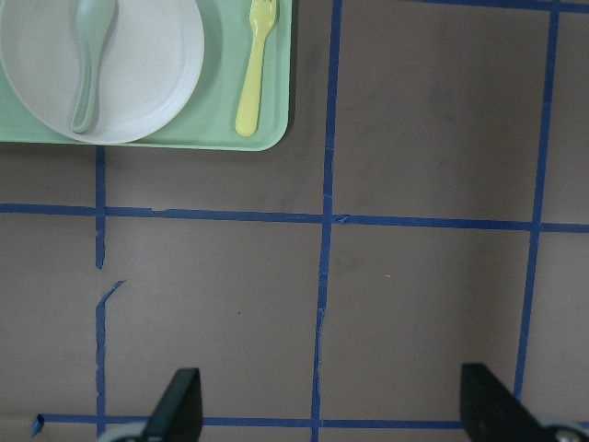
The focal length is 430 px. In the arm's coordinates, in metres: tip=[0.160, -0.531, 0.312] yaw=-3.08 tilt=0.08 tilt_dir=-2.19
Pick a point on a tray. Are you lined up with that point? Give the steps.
Tray: pixel (205, 123)
Where the gripper would land: (295, 262)
Offset right in the image ~ -0.093 m
Offset up in the image ~ 0.152 m
Image right, in the arm's axes = (cos(yaw), sin(yaw)) = (cos(-3.08), sin(-3.08)) = (-0.998, -0.062)
Image up, in the arm's axes = (-sin(yaw), cos(yaw)) = (0.062, -0.998)
Move = offset right * image right + offset up * image up = -0.093 * (-0.998, -0.062) + 0.152 * (0.062, -0.998) = (0.102, -0.146) m
Target = tip + move = (0.160, -0.531) + (0.102, -0.146) = (0.262, -0.677) m
Length of the move = sqrt(0.102**2 + (-0.146)**2) = 0.178 m
Lined up (within 0.02 m)? 0.178 >= 0.02, so no
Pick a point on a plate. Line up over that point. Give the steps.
Plate: pixel (154, 50)
Where the gripper would land: (295, 262)
Offset right in the image ~ -0.142 m
Offset up in the image ~ 0.226 m
Image right, in the arm's axes = (cos(yaw), sin(yaw)) = (cos(-3.08), sin(-3.08)) = (-0.998, -0.062)
Image up, in the arm's axes = (-sin(yaw), cos(yaw)) = (0.062, -0.998)
Move = offset right * image right + offset up * image up = -0.142 * (-0.998, -0.062) + 0.226 * (0.062, -0.998) = (0.156, -0.217) m
Target = tip + move = (0.160, -0.531) + (0.156, -0.217) = (0.316, -0.748) m
Length of the move = sqrt(0.156**2 + (-0.217)**2) = 0.267 m
Lined up before moving (within 0.02 m)? 0.267 >= 0.02, so no
